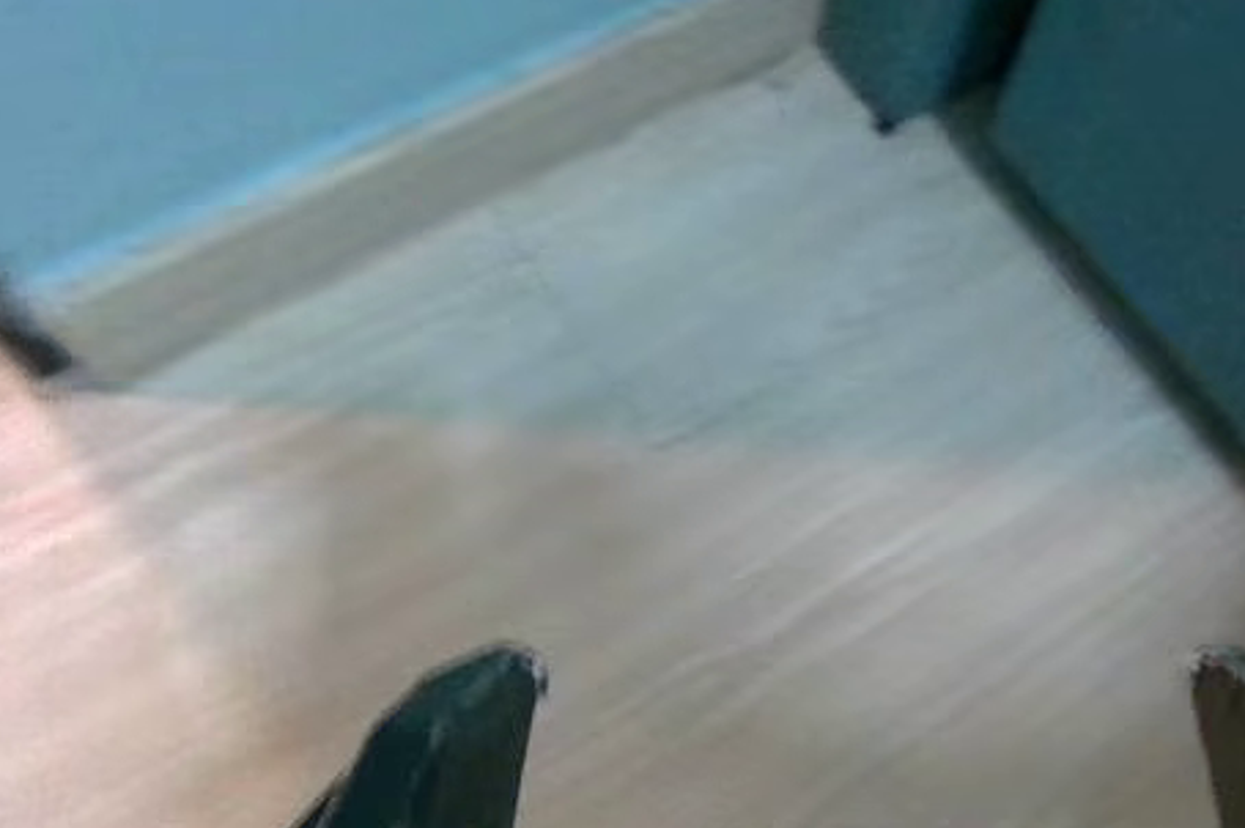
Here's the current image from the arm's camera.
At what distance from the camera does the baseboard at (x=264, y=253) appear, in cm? Approximately 53.7 centimeters.
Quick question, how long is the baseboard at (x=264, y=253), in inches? Approximately 16.7 inches.
